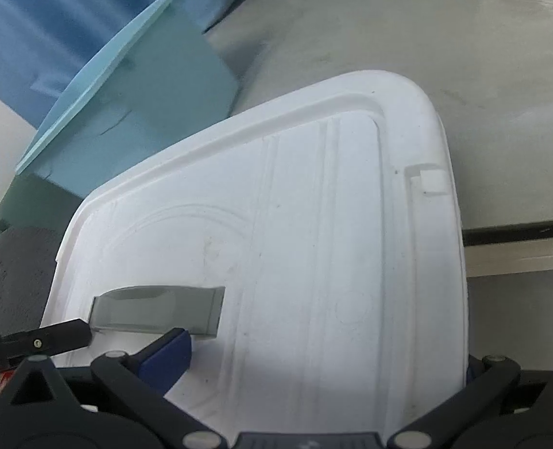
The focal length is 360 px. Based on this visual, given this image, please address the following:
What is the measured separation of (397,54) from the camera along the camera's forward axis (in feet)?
1.09

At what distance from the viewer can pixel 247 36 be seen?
23.62 inches

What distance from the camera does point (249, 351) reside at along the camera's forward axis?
0.424ft

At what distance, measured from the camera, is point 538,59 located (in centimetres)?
22.6

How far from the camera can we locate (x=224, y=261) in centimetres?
15.8

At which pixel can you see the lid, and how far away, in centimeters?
[312, 241], 13.7 centimeters

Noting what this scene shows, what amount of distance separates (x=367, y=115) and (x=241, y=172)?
68mm

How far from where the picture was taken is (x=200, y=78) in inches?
16.24

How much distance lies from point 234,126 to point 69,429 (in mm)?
170

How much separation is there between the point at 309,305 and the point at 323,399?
0.03 metres

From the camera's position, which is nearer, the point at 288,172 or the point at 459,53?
the point at 288,172

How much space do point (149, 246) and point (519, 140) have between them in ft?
0.83

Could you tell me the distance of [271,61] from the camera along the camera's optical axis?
0.48 metres

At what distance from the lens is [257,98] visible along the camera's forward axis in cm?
44.0

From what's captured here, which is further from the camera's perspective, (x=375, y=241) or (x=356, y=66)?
(x=356, y=66)

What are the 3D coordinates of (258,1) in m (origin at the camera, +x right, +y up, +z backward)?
(-0.052, 0.509, -0.705)

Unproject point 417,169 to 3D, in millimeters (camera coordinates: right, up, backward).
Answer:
(48, 20, -116)

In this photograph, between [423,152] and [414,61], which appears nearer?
[423,152]
